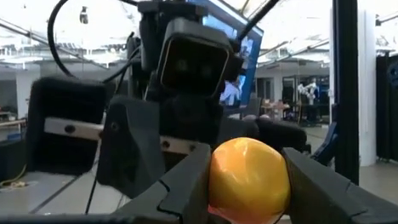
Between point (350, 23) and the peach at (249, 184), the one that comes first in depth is the peach at (249, 184).
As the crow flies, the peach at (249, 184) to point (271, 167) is 1.0 centimetres.
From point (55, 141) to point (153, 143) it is 7.1 centimetres.
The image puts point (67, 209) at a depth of 299.3 centimetres.
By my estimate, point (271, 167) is 8.8 centimetres from the camera.
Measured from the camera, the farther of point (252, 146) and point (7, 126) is point (7, 126).
